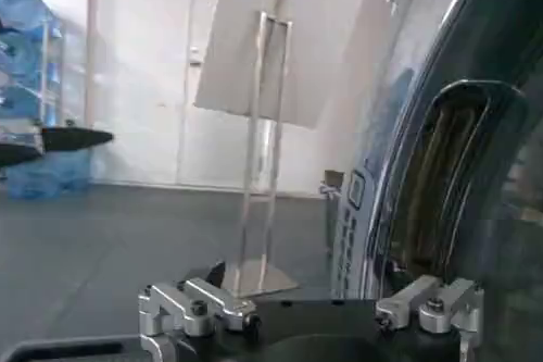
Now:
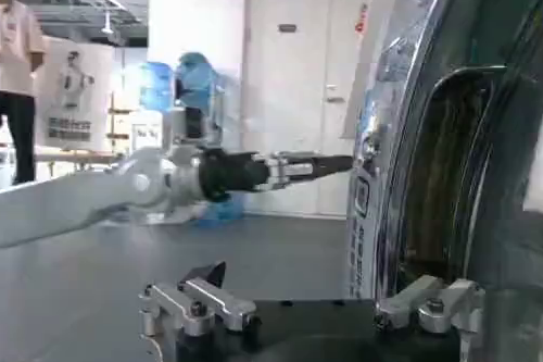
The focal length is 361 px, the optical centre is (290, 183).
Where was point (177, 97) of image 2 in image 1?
out of view
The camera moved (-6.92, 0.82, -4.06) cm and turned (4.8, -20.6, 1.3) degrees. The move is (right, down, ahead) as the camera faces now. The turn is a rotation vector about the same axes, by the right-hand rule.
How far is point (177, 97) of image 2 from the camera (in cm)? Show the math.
Same point in image 1: out of view, so can't triangulate
Depth by eye ≈ 317.3 cm
